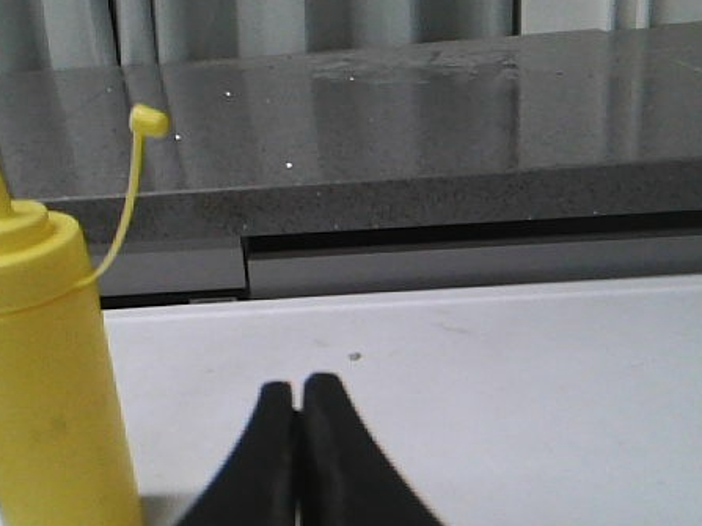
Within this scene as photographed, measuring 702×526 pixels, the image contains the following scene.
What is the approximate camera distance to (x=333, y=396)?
0.349ft

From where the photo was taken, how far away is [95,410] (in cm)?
33.5

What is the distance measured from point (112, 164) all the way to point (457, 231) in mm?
297

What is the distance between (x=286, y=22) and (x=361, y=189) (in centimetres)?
64.5

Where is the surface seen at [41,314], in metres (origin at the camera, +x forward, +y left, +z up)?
(0.303, 0.123, -0.021)

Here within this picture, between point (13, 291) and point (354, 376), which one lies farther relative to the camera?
point (354, 376)

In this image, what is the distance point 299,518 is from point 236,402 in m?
0.406

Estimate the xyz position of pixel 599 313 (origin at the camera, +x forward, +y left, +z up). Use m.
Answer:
(0.561, -0.174, -0.035)

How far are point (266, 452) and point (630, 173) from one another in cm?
52.1

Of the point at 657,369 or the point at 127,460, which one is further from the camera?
the point at 657,369

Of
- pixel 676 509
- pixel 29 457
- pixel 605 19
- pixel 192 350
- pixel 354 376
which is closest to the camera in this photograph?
pixel 29 457

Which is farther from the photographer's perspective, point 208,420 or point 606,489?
point 208,420

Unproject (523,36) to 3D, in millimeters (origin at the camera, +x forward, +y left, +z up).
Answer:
(1090, -241, 317)

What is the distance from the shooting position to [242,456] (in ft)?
0.294

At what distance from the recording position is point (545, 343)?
1.733 ft

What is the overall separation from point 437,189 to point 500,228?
79 mm

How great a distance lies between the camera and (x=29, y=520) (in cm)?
33.5

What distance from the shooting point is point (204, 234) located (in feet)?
1.898

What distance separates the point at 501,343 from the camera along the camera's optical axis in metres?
0.531

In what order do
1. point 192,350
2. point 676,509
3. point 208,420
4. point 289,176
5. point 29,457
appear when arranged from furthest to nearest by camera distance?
point 289,176 > point 192,350 > point 208,420 > point 676,509 > point 29,457

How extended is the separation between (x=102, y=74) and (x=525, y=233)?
0.698m

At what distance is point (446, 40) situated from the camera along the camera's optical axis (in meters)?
1.158

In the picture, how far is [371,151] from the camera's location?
2.073 feet
